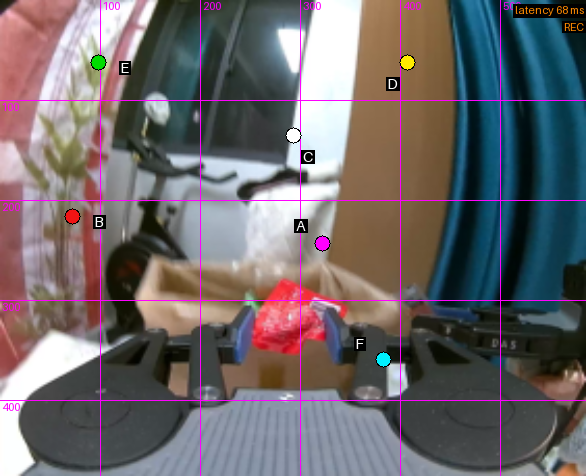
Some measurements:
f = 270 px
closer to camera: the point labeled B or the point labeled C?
the point labeled B

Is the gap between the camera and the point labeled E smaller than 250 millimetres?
no

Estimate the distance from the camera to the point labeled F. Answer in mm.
around 75 millimetres

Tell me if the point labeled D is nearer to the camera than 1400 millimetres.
yes

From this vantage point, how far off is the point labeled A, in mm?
around 942 millimetres

